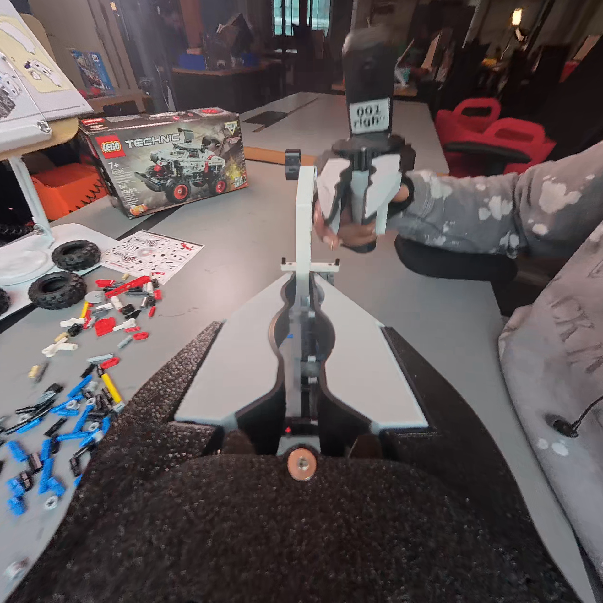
Input: Along the viewing direction, how far away is the surface at (253, 58) (centimetres)? Roughly is fine. Answer in JSON.
Output: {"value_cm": 302}
Input: Is the surface at (532, 204) nearer to the point the photo was taken from than the surface at (571, 388)? Answer in JSON.
Output: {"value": false}
Input: From this vantage point, how far off is the surface at (510, 239) (centimetres)? Roughly is fine. Answer in JSON.
Output: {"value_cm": 38}
Input: depth from camera for the surface at (164, 129)
[centimetres] Roughly is fine. Answer in JSON.
Output: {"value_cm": 44}
Input: Depth of the surface at (526, 301) from the viewer (centimetres)? Roughly is fine. Answer in JSON.
Output: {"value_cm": 36}
Input: depth from camera for the surface at (396, 259)
[centimetres] Roughly is fine. Answer in JSON.
Output: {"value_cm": 43}
